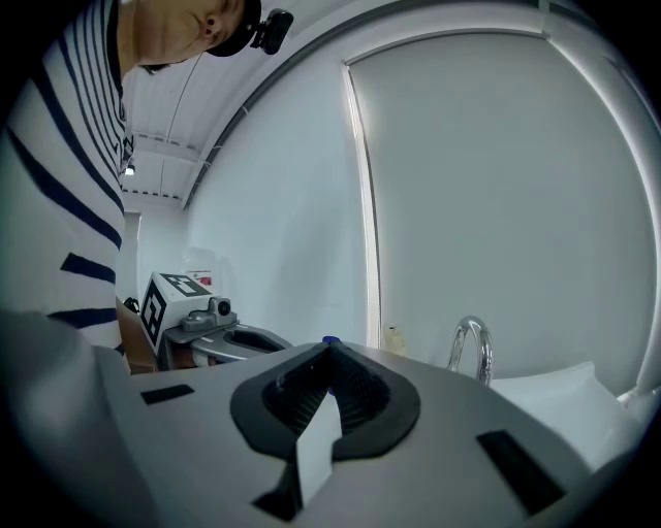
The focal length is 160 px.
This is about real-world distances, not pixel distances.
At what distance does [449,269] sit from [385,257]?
21.8 centimetres

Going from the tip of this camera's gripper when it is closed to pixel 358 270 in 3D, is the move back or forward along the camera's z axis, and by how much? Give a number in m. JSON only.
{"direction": "forward", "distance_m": 0.369}

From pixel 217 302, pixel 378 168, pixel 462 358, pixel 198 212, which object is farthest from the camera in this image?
pixel 198 212

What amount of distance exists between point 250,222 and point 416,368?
3.007 feet

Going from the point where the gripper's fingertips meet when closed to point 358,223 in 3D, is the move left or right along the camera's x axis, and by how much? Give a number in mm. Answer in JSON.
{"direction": "right", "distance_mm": 97}

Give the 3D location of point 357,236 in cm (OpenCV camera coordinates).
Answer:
(8.4, -8.2, 48.1)

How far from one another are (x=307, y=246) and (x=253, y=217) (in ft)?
1.470

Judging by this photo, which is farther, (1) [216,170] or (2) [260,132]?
(1) [216,170]

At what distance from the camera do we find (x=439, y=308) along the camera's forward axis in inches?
17.22

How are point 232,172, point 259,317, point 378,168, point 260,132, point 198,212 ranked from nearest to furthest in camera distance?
point 378,168 → point 259,317 → point 260,132 → point 232,172 → point 198,212

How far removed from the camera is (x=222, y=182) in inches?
46.31

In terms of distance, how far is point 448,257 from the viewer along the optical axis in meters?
0.426

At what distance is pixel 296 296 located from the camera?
56.7cm

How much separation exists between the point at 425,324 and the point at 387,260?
25.6 centimetres

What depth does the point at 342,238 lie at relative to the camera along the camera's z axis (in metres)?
0.463

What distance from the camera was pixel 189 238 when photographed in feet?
7.118

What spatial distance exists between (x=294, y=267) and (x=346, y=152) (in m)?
0.452

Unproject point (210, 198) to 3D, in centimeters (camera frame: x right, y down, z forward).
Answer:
(-133.5, -71.2, 139.8)

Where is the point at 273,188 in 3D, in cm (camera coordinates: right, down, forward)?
(-27.6, -35.6, 67.7)

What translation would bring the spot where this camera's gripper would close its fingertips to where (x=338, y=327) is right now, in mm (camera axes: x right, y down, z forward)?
(29, 149, 359)

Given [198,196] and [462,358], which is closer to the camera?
[462,358]

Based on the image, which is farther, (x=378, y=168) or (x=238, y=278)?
(x=238, y=278)

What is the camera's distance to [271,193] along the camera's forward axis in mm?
684

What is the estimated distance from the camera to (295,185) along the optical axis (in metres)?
0.587

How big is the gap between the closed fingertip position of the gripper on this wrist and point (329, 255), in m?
0.388

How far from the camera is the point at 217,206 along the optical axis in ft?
3.897

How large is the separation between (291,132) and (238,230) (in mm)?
642
